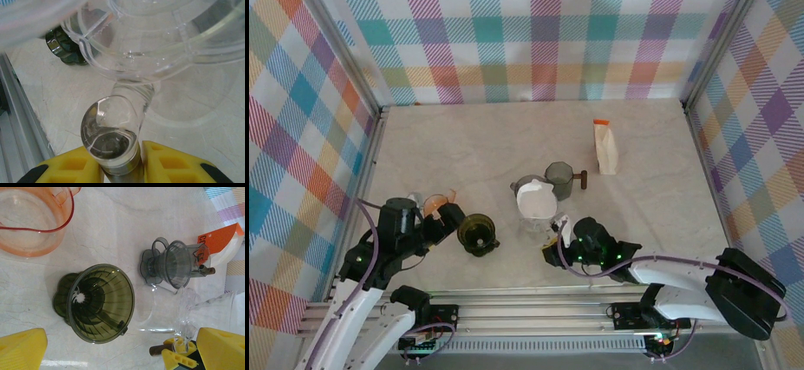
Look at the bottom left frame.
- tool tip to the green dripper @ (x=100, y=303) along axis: 0.143 m
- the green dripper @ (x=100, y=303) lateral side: left
